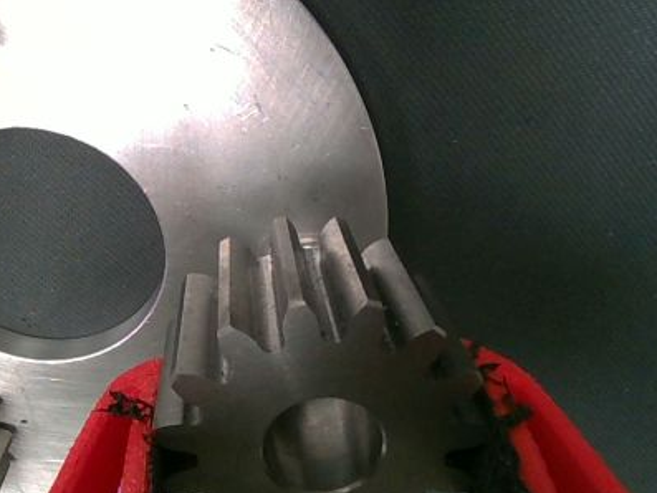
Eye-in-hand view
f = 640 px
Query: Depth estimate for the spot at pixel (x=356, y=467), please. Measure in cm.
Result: The spot at pixel (x=356, y=467) appears at a camera distance of 8.4 cm.
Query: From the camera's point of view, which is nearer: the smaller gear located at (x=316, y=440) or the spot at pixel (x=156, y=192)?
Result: Between the smaller gear located at (x=316, y=440) and the spot at pixel (x=156, y=192), the one more in the foreground is the smaller gear located at (x=316, y=440).
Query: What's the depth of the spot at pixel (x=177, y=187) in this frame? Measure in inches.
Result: The distance between the lens and the spot at pixel (x=177, y=187) is 4.6 in.
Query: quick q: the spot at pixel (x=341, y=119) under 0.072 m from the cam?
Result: no
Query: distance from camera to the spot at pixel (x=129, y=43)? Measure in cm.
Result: From the lens, the spot at pixel (x=129, y=43) is about 10.4 cm away.
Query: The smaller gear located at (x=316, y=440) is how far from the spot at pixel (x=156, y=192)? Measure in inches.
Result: The spot at pixel (x=156, y=192) and the smaller gear located at (x=316, y=440) are 2.2 in apart.
